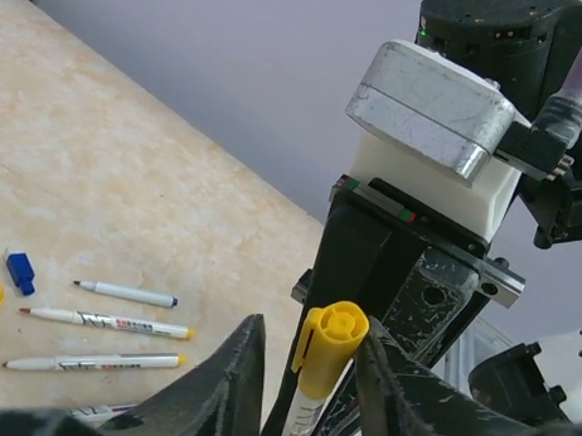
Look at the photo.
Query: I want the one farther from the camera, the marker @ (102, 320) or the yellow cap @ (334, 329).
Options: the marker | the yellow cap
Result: the marker
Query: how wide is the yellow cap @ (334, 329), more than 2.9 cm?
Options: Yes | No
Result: No
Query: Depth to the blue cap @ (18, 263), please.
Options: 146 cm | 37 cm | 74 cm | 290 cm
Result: 37 cm
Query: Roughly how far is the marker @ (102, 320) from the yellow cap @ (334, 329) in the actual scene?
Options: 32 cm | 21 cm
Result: 32 cm
